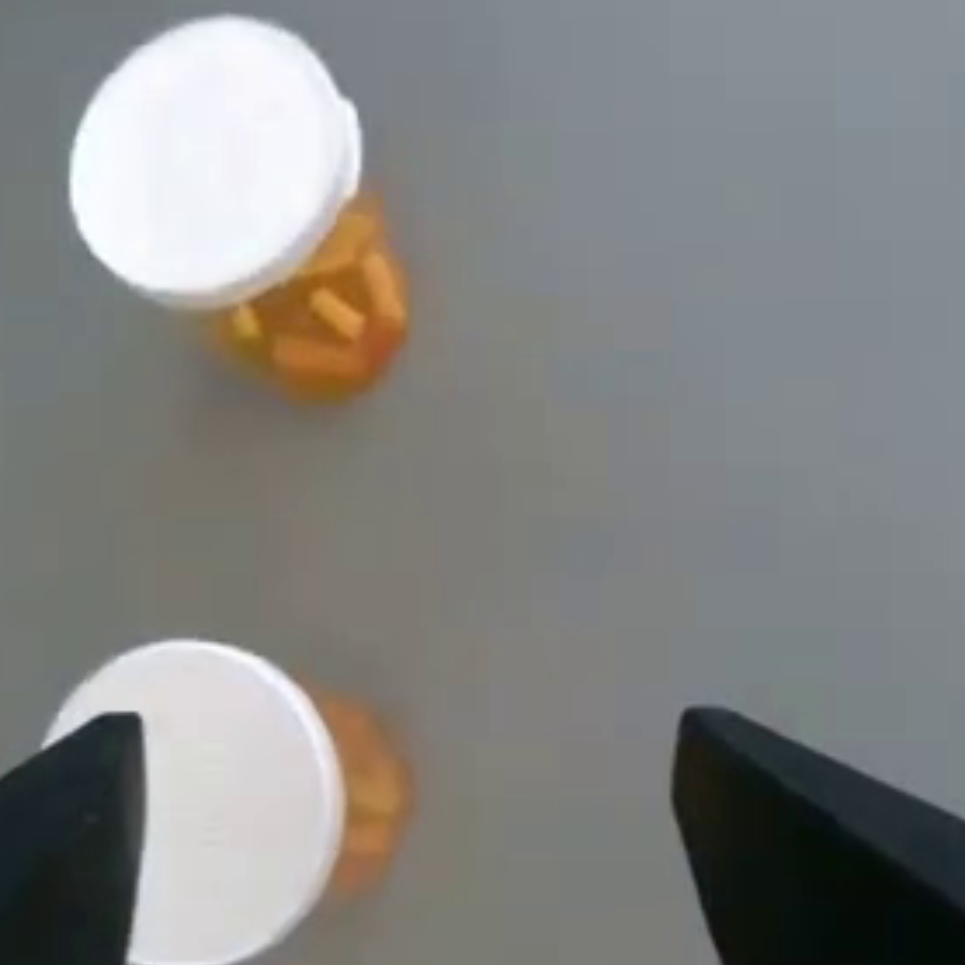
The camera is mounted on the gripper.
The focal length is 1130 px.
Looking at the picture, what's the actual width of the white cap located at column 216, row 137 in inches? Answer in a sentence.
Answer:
The white cap located at column 216, row 137 is approximately 1.7 inches in width.
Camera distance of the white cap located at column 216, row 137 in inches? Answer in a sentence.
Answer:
From where the picture was taken, the white cap located at column 216, row 137 is about 6.6 inches away.
